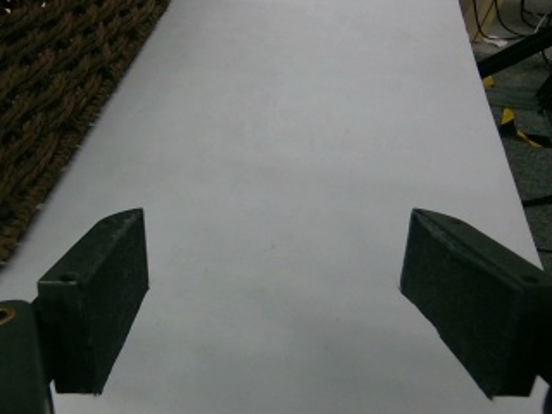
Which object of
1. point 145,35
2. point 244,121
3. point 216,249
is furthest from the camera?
point 145,35

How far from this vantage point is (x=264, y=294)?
15.1 centimetres

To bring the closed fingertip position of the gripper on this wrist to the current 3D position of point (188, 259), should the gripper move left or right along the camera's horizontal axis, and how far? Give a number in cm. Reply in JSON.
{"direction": "left", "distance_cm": 3.6}

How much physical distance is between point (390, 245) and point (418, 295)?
77mm

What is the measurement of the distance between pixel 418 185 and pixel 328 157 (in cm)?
4.6

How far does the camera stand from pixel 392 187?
18.9 centimetres

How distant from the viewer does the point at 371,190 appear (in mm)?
188

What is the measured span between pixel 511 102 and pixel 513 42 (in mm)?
321

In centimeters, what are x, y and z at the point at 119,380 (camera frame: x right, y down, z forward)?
(-5.5, 6.1, 12.7)

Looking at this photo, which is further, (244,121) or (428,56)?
(428,56)

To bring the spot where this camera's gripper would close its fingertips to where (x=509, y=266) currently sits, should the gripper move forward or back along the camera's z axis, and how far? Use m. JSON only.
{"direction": "back", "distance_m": 0.040}

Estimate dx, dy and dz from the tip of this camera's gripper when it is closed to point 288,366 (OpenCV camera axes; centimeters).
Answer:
(0.6, 5.1, 2.2)

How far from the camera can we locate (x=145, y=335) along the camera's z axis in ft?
0.450

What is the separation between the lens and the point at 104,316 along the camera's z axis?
0.234 ft

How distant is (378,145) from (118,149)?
0.140 meters

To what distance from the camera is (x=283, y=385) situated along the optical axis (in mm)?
131

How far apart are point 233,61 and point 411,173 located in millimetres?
136

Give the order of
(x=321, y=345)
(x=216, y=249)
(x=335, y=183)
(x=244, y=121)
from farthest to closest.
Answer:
(x=244, y=121)
(x=335, y=183)
(x=216, y=249)
(x=321, y=345)

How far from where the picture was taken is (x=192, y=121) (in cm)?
21.1

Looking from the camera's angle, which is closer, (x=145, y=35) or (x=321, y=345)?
(x=321, y=345)

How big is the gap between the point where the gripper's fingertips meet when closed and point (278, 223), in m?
0.060

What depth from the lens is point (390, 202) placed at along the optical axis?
0.183 meters

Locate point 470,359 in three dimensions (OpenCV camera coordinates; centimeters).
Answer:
(3.9, 3.1, 8.0)

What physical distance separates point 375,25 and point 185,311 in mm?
250

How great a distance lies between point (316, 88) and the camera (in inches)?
9.22

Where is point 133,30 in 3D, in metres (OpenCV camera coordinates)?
(-0.092, -0.114, 0.234)

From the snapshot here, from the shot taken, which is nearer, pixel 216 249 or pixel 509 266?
pixel 509 266
